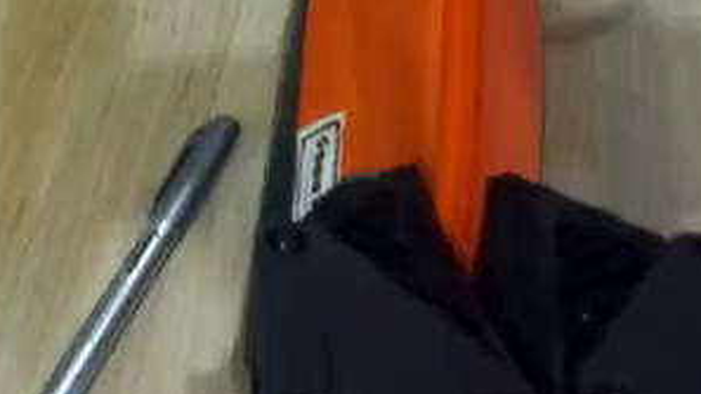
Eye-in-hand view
Query: Please determine whether the spot at 454,3 is closer to the camera than the spot at 57,3. (yes/no)
Result: Yes.
Query: Is the spot at 584,31 more in the foreground than the spot at 36,112? (yes/no)
Result: No.
Query: i need the depth for the spot at 123,152
(Unit: inches) Tell me briefly.
Result: Roughly 11.2 inches.
Query: Please compute the straight-line distance between the spot at 454,3 and the spot at 123,152. (Unit: inches) Tell me briefly.
Result: About 5.2 inches apart.
